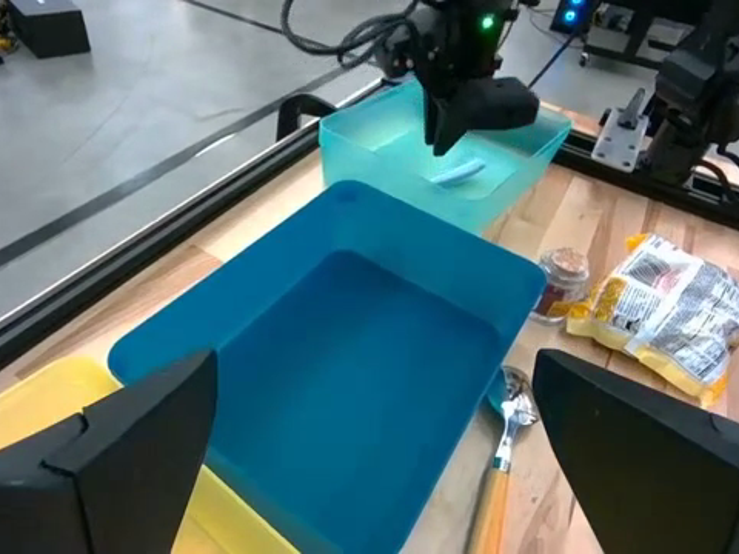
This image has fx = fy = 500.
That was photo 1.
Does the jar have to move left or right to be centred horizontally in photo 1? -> left
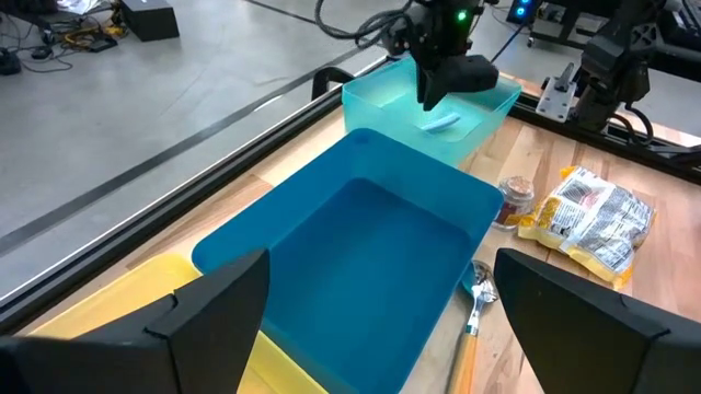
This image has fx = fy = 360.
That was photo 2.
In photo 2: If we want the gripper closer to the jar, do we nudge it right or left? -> right
